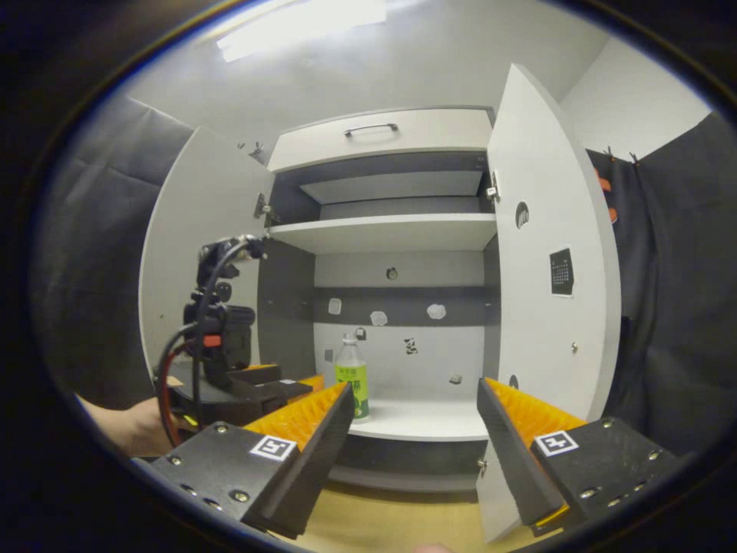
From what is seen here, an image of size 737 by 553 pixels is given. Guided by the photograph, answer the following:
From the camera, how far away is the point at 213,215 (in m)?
0.344

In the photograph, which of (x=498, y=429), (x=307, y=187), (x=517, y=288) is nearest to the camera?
(x=498, y=429)

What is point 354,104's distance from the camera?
1.340 metres

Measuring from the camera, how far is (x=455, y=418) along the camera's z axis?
1.464 ft

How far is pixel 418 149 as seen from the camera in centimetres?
42.3

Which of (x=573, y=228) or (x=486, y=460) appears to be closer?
(x=573, y=228)

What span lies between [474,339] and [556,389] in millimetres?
486

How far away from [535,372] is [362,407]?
1.210 feet

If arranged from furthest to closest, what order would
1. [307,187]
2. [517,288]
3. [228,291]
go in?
[307,187] > [228,291] > [517,288]

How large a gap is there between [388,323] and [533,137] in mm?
614

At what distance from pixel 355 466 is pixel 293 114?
2.100 meters

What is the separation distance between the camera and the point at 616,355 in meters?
0.091

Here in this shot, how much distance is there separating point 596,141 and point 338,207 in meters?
1.657

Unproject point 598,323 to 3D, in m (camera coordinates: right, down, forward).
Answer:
(0.145, 0.035, 0.104)

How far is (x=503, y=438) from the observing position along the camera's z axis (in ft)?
0.254

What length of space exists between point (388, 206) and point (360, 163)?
0.236 m

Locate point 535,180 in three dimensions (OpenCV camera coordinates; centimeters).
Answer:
(16.9, -11.8, 19.6)

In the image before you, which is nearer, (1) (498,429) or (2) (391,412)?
(1) (498,429)

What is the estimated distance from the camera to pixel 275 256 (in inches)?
21.27

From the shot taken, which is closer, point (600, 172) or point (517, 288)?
point (517, 288)

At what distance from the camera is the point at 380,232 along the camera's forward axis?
50.1 cm

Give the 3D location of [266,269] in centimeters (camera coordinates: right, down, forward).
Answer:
(-22.5, -1.9, 51.0)

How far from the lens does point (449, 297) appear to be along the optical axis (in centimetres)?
64.3
